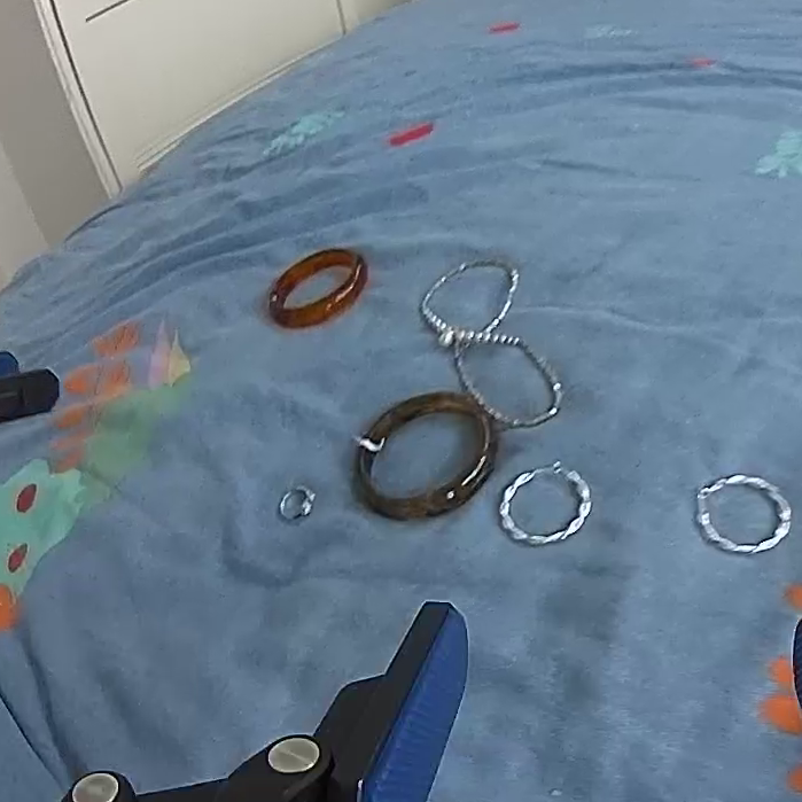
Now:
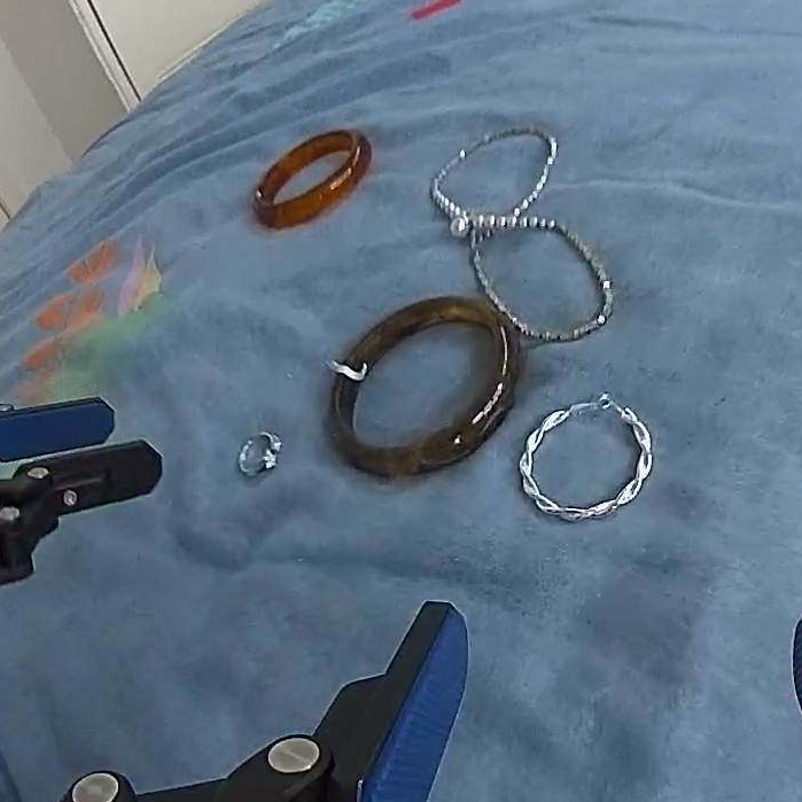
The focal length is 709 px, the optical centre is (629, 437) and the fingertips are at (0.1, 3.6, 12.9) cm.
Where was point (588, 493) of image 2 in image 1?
[546, 527]
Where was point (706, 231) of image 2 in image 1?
[627, 348]
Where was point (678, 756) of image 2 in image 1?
[611, 686]
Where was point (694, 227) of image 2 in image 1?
[619, 346]
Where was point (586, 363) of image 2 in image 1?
[543, 441]
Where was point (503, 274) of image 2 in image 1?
[480, 377]
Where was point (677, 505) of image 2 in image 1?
[606, 533]
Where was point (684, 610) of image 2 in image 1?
[611, 597]
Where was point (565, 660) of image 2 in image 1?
[534, 632]
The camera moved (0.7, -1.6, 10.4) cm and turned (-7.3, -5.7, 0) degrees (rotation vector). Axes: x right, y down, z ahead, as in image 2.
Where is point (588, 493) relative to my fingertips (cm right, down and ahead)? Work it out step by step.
Same point in image 1: (546, 527)
Lens distortion: small
Corrected for the turn = (546, 527) rotated by (7.3, 5.7, 0) degrees = (617, 436)
Parallax in y = 436 - 493 = -57 px
Pixels from centre = 436 - 437 = -1 px
Depth = (focal length · move down - pixels from centre · move ahead) / parallax = (709 · (-1.6) - (-1) · 10.4) / (-57) = (-1134.4 - (-10.4)) / (-57) = -1124 / (-57) = 19.7 cm
Right of the camera = (x - centre x) · depth / focal length = (588 - 629) · 19.7 / 709 = -1.1 cm
Down from the camera = (y - centre y) · depth / focal length = (493 - 437) · 19.7 / 709 = 1.6 cm
From the fingertips = (right, down, depth) - fingertips = (-1.1, 1.6, 19.7) - (0.1, 3.6, 12.9) = (-1.2, -2.0, 6.8) cm
Between the fingers? no
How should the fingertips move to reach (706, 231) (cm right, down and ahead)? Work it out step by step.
Same point in image 1: (627, 348)
Lens distortion: too large to triangulate
Depth by eye ≈ 25.7 cm
Right of the camera ≈ 2.9 cm
Down from the camera ≈ -7.7 cm
From the fingertips = (right, down, depth) - fingertips = (2.9, -7.7, 25.7) - (0.1, 3.6, 12.9) = (2.8, -11.3, 12.8) cm
Between the fingers? no
